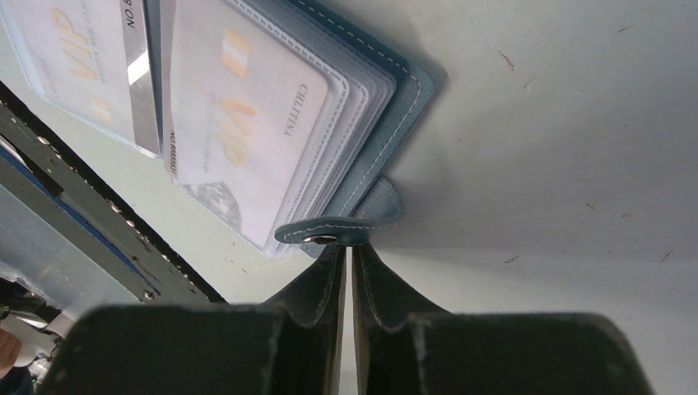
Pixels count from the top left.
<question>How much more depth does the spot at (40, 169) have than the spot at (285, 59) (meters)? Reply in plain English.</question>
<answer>by 0.144 m</answer>
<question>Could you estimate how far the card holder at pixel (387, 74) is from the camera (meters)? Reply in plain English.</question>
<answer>0.091 m or so.</answer>
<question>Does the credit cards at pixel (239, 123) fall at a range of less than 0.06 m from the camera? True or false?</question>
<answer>False.</answer>
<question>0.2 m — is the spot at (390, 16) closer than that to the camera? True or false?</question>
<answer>True.</answer>
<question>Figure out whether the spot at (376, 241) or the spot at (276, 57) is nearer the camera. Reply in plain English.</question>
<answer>The spot at (276, 57).</answer>
